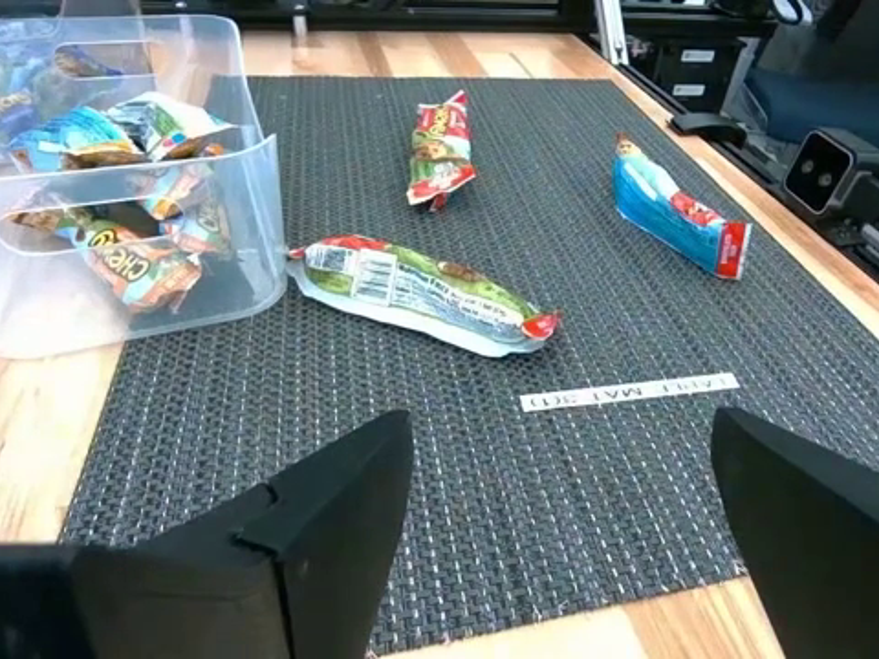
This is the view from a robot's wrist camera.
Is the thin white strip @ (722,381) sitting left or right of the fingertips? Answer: right
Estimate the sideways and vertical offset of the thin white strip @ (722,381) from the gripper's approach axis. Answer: right 8.7 cm; down 6.0 cm
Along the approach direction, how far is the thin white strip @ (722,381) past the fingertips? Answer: around 15.7 cm
